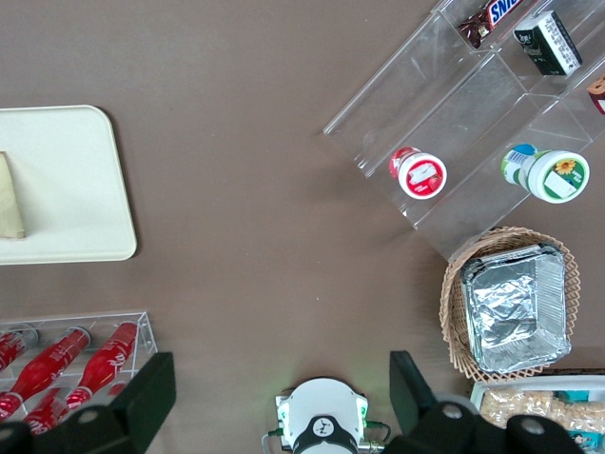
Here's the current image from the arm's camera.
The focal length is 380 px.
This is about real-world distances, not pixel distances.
<question>Please give distance of pixel column 164, row 248 from pixel column 419, row 18. A rough figure will do. Reply in plain English.</question>
<answer>Measured point to point, pixel column 164, row 248 and pixel column 419, row 18 are 55 cm apart.</answer>
<question>Could you estimate how far pixel column 224, row 180 is from the camera? A rough figure will do. Reply in plain English.</question>
<answer>The depth at pixel column 224, row 180 is 63 cm.</answer>
<question>Give the depth of pixel column 219, row 323 relative to the camera. A rough figure will do. Reply in plain English.</question>
<answer>The z-distance from the camera to pixel column 219, row 323 is 73 cm.</answer>
<question>Which lies at the greater depth: pixel column 186, row 43 or pixel column 164, row 248? Reply in plain English.</question>
<answer>Measured from the camera, the farther of pixel column 186, row 43 and pixel column 164, row 248 is pixel column 164, row 248.</answer>
